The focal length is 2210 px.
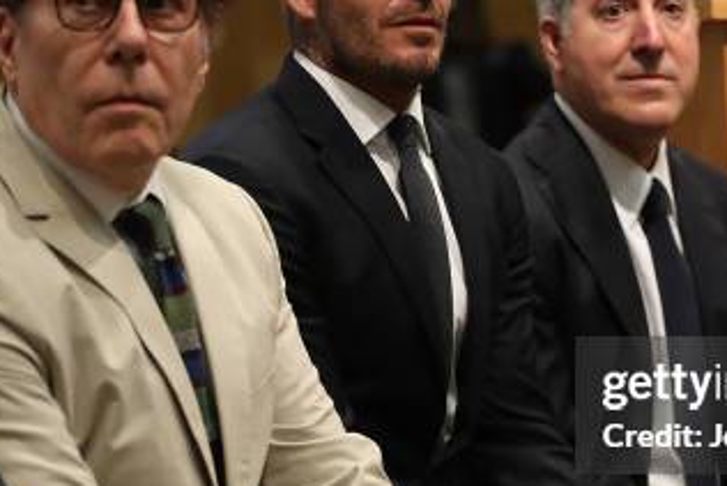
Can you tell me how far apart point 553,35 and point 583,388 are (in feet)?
2.14

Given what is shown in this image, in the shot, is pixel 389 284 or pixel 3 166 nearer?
pixel 3 166

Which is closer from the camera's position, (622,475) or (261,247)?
(261,247)

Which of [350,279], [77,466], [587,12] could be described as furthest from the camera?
[587,12]

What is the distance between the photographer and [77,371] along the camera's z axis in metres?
2.30

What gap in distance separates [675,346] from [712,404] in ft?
0.36

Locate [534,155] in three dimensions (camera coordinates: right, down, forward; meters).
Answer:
(0.27, -0.14, 3.50)

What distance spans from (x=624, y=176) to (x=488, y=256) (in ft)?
1.52

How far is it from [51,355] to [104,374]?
0.19 ft

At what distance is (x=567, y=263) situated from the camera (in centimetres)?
337

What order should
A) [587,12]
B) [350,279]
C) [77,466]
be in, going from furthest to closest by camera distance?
[587,12] → [350,279] → [77,466]

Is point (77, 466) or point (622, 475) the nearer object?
point (77, 466)

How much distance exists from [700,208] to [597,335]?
0.29 m

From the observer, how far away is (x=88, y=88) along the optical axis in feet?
7.79

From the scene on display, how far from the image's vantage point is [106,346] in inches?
90.6

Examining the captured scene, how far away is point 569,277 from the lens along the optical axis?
11.0 ft

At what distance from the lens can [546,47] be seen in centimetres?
365

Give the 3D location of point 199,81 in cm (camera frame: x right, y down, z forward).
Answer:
(-19, -18, 253)

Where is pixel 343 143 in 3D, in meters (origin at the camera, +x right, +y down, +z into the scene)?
(-0.03, -0.14, 3.05)

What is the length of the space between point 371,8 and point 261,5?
5.75m

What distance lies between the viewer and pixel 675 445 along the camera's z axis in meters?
3.39

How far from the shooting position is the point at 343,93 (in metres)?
3.11

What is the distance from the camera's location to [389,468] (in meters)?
3.00
